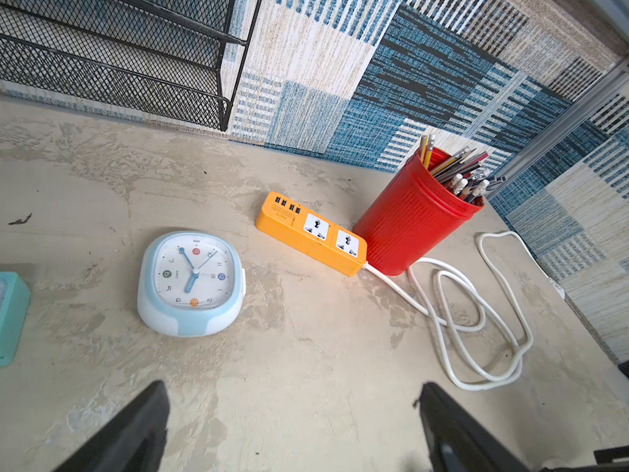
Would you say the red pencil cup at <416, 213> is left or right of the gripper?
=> right
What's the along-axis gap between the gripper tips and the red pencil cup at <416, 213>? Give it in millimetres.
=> approx. 268 mm
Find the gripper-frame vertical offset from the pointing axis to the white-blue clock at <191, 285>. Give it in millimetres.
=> 65 mm down
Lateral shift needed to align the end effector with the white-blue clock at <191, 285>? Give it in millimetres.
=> 100 mm left
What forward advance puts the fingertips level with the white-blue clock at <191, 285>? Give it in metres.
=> approx. 0.151 m
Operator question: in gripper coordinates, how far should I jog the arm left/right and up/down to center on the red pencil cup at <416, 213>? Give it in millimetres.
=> 152 mm right, 44 mm down
